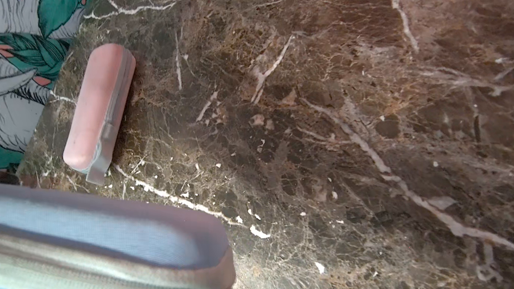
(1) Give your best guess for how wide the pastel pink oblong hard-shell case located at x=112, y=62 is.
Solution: Best guess: 67 mm.
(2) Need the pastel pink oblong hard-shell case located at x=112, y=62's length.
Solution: Best guess, 172 mm.
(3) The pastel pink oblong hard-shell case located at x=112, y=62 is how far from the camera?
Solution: That's 346 mm.
